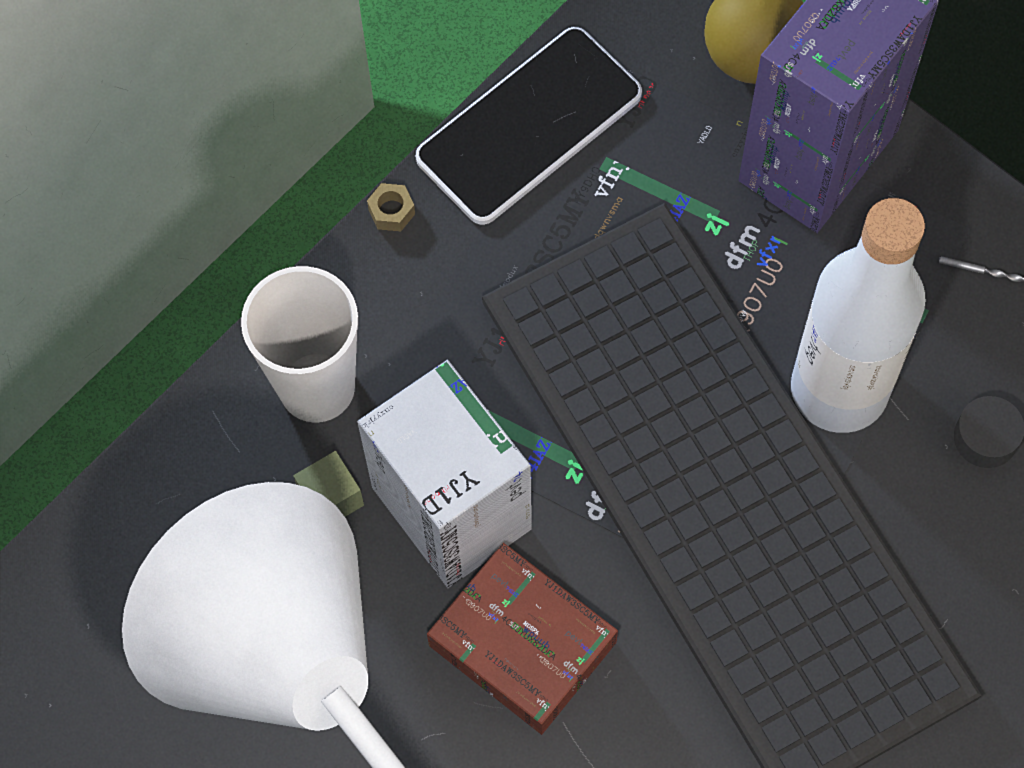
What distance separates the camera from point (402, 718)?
130.7 cm

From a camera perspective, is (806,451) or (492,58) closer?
(806,451)

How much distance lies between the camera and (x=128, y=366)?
216.4cm

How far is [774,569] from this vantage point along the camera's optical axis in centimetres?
132.1

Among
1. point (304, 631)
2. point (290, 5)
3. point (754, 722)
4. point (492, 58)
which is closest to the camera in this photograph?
point (304, 631)

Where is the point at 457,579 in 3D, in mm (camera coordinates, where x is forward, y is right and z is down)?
(1331, -32, 115)

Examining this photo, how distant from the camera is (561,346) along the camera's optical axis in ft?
4.497

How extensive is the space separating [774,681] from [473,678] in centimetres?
17.3

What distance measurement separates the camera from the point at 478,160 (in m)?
1.427

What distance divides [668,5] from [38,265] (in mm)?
689

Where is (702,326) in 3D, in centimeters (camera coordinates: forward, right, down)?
(137.7, 11.6, -3.5)

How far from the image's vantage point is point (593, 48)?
1.454 m

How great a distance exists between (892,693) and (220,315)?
41.21 inches

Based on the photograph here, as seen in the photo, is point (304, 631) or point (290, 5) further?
point (290, 5)

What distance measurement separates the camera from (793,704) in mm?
1292

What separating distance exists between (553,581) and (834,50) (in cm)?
34.2

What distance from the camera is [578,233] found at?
141.6 cm
